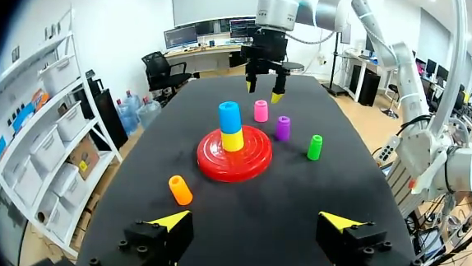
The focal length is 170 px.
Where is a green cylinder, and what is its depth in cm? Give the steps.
Location: (316, 143)
Opposite edges: (312, 160), (318, 135)
Apparent size = √((318 − 312)² + (160 − 135)²) = 26 px
Physical size ≈ 5.7 cm
Distance = focal length × physical size / apparent size = 170 × 5.7 / 26 = 37.3 cm
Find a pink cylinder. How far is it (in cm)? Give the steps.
Location: (261, 105)
Opposite edges: (261, 100), (261, 122)
Apparent size = 122 − 100 = 22 px
Physical size ≈ 6.4 cm
Distance = focal length × physical size / apparent size = 170 × 6.4 / 22 = 49.5 cm
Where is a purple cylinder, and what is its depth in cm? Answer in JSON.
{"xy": [283, 123], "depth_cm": 40.7}
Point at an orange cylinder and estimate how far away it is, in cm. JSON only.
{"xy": [181, 192], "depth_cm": 27.9}
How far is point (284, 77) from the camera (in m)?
0.389
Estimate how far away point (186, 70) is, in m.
3.045
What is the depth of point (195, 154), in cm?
40.5
